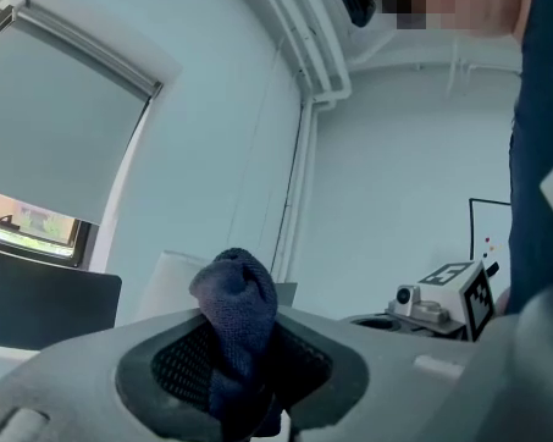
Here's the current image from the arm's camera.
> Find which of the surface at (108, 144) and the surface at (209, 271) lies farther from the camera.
The surface at (108, 144)
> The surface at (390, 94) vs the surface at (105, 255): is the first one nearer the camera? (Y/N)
N
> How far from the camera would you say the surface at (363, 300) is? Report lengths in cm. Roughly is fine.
Approximately 123cm
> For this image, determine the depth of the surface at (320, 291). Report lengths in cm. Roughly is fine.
Approximately 135cm
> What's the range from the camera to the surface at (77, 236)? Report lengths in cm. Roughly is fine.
Approximately 45cm
